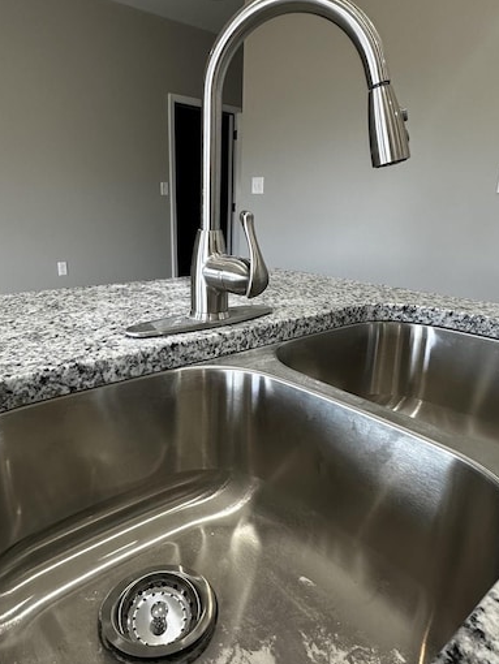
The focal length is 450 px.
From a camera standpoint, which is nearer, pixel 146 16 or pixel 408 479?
pixel 408 479

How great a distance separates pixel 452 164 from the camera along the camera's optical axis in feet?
6.46

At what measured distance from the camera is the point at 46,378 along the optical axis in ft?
1.71

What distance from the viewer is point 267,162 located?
2705mm

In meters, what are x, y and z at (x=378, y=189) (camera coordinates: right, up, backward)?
(0.63, 0.70, -2.23)

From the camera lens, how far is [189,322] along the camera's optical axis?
0.71 metres

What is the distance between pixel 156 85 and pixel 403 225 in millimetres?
2559

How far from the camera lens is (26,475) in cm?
51

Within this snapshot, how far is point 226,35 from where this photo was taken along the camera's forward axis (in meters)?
0.66

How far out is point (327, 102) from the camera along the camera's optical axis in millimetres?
2358

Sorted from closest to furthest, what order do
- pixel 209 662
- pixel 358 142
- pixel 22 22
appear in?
1. pixel 209 662
2. pixel 358 142
3. pixel 22 22

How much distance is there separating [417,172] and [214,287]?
1709 millimetres

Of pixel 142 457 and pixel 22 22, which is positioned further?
pixel 22 22

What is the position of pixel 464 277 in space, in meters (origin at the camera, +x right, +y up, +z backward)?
(0.96, 0.24, -2.02)

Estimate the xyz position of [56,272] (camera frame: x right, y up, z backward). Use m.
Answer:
(-1.46, 0.44, -3.38)

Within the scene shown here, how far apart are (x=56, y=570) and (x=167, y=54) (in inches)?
160

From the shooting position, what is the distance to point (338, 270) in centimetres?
247

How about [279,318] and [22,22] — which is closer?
[279,318]

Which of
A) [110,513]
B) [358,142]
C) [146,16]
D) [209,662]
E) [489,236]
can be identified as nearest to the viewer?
[209,662]

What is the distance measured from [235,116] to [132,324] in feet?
13.6

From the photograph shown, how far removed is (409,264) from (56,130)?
261 cm

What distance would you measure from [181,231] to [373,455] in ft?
13.5

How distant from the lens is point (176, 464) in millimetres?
633
